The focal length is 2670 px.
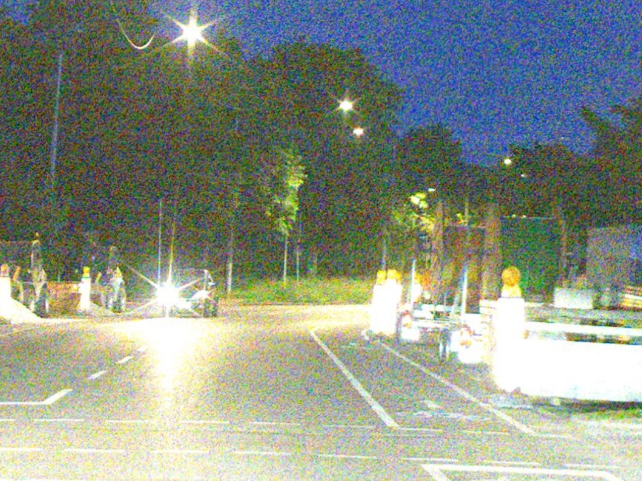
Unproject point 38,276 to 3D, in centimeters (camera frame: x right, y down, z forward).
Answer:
(-768, 98, 7246)

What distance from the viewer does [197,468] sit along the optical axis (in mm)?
18819

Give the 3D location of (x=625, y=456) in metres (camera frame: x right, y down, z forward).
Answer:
(2.42, 1.71, 21.21)

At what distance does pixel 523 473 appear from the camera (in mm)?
19098

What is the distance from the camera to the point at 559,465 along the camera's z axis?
20.3 meters

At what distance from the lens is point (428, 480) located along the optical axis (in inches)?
716

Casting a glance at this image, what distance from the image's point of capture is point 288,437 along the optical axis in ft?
70.9

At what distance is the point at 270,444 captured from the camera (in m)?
20.7

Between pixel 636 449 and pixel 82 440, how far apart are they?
188 inches

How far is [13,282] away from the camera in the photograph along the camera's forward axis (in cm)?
7192

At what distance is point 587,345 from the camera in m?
32.8

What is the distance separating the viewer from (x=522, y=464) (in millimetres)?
20246

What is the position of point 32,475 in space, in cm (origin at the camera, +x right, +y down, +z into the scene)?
(-193, 157, 1780)
